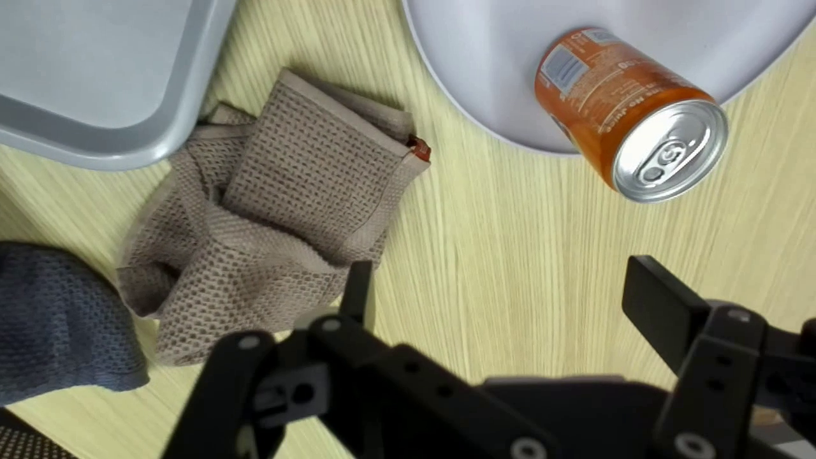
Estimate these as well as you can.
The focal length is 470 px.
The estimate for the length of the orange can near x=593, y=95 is 4.4 inches.
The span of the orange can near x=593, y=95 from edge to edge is 2.2 inches.
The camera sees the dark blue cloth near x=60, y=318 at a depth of 12.1 inches.
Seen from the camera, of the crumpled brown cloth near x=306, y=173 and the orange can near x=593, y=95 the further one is the crumpled brown cloth.
